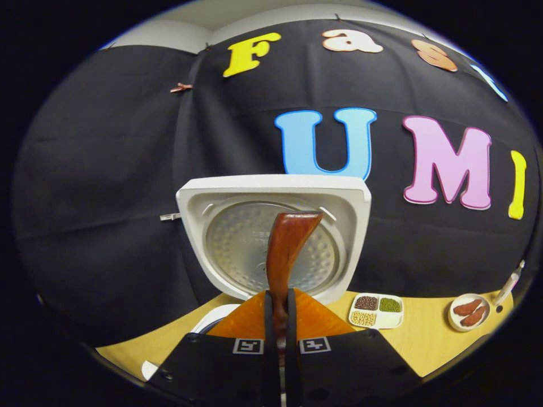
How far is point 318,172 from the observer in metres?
0.558

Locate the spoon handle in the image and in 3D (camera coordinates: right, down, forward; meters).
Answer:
(286, 243), at (0.009, 0.027, 0.106)

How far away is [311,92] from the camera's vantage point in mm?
501

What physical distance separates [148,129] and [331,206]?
0.857m

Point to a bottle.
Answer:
[511, 280]

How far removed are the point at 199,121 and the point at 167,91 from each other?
0.292 metres

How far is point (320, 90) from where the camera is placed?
489 mm

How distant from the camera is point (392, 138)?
16.96 inches

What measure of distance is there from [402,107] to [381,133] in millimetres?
143

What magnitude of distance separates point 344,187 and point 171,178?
0.696 meters

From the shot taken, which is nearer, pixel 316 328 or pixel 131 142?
pixel 316 328

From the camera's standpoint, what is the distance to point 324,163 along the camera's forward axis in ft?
1.799

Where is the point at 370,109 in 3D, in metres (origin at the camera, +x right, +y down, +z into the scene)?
(0.310, -0.341, 0.441)

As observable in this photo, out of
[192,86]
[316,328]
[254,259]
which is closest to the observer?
[316,328]

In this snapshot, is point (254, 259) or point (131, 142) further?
point (131, 142)

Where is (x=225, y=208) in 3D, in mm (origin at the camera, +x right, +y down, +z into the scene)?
(-53, 6, 207)

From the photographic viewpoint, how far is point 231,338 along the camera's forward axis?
0.064 metres

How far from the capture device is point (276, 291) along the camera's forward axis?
116 mm

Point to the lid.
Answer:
(232, 198)

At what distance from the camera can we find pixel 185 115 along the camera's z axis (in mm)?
627
